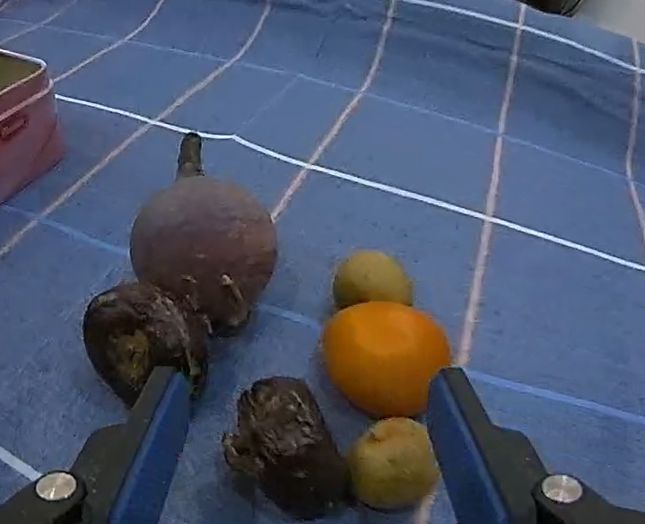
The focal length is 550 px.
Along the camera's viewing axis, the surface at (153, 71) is 324 mm out.
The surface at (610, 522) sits 66 mm from the camera.
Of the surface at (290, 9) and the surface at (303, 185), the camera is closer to the surface at (303, 185).
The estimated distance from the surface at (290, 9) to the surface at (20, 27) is 224 mm.
